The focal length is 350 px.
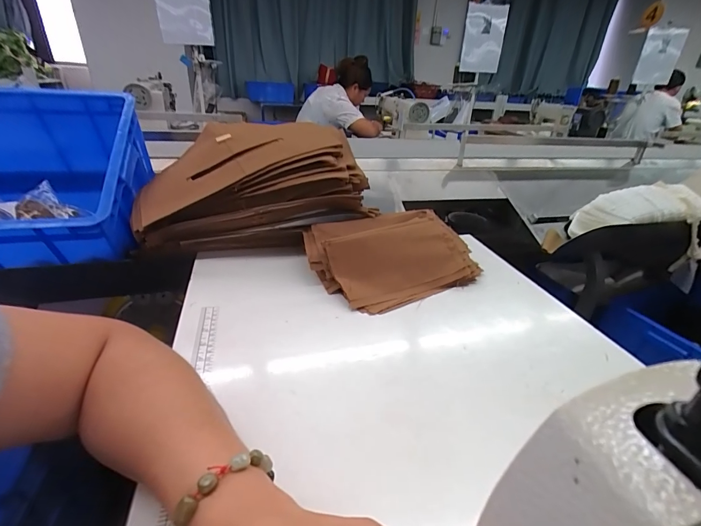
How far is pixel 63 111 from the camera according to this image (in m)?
0.682

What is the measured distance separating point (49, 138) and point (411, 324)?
815 mm

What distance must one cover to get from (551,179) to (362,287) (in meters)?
0.923

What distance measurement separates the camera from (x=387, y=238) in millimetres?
542

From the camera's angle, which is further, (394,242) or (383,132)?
(383,132)

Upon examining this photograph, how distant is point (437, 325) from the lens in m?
0.500

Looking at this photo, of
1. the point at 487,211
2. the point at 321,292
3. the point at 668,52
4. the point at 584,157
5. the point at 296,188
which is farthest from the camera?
the point at 668,52

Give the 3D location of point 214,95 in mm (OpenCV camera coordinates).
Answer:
(-637, -785, 1638)

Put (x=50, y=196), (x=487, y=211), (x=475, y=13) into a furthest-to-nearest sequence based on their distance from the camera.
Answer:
(x=475, y=13) > (x=487, y=211) > (x=50, y=196)

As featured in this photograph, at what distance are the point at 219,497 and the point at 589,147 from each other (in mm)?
1495

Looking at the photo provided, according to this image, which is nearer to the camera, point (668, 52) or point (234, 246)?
point (234, 246)

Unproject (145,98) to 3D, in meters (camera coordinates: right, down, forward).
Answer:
(-0.859, -0.692, 1.468)

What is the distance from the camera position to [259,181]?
575mm

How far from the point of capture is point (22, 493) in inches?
23.31

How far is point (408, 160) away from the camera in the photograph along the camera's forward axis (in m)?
1.043

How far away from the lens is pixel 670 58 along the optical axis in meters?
1.986

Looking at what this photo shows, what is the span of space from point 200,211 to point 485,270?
480 mm

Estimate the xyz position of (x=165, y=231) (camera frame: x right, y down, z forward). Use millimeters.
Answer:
(-288, -50, 546)

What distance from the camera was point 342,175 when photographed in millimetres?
581

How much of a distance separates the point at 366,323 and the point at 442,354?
0.402 feet

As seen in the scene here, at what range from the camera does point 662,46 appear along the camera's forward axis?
1944 millimetres

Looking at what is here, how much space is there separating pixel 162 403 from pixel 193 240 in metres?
0.353

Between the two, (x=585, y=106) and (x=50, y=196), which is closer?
(x=50, y=196)
